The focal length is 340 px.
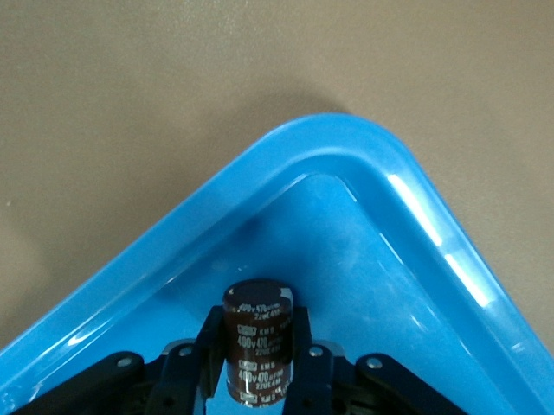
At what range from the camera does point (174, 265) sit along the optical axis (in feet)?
0.435

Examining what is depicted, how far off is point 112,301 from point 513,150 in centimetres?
17.5

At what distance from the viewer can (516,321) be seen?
0.404 feet

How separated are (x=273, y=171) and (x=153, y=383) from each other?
79mm

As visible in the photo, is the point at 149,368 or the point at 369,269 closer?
the point at 149,368

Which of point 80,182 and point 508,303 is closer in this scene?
point 508,303

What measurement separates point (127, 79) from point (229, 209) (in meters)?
0.074

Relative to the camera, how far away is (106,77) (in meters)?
0.139

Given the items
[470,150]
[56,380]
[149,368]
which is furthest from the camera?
[56,380]

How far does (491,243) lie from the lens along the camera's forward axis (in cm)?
15.1

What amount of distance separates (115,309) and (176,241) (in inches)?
1.83

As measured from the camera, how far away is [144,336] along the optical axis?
6.50 inches

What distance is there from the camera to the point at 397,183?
0.371 feet

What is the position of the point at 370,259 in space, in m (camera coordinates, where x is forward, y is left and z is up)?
(0.153, -0.041, -0.022)

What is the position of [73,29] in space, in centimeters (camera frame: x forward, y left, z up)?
(13.4, 8.4, 7.3)

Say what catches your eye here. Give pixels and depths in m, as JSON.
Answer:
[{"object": "tray floor", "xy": [363, 286], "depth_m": 0.157}, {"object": "dark brown capacitor", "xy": [258, 341], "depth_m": 0.130}]

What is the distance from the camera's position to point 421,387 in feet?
0.319

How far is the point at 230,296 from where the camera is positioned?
0.135 metres
